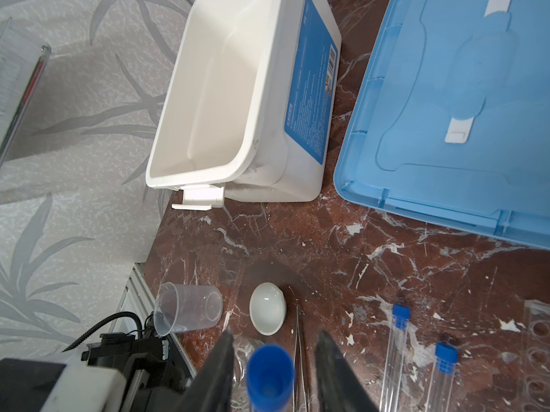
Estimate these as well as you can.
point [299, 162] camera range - 0.29 m
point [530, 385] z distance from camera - 0.18 m
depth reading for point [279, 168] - 0.26 m
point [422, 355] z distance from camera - 0.23 m
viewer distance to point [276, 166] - 0.25 m
